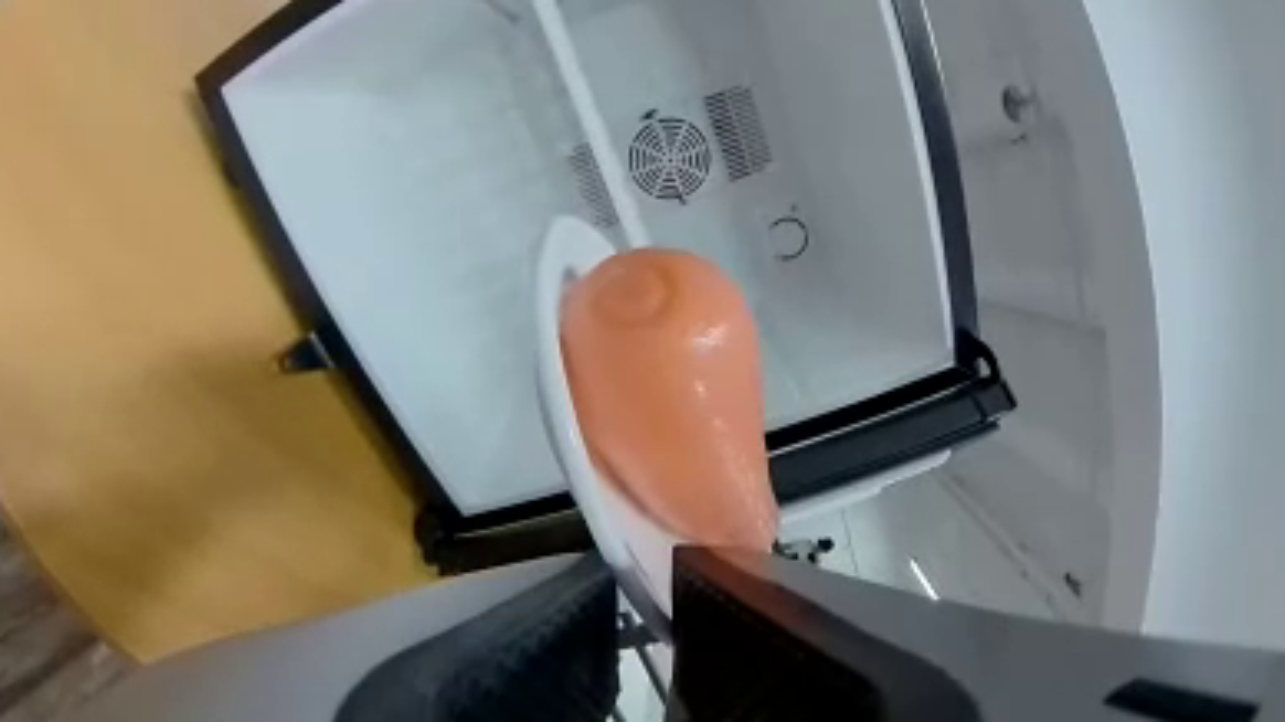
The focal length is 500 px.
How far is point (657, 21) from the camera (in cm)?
44.0
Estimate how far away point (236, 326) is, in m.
0.286
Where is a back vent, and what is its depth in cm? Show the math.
Position in the image: (730, 110)
Edge pixels: (725, 89), (751, 175)
Apparent span = √((751 − 725)² + (175 − 89)²) = 90 px
Real span ≈ 8.9 cm
Distance = focal length × real span ÷ apparent span = 500 × 8.9 ÷ 90 = 49.4 cm
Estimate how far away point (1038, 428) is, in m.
3.210
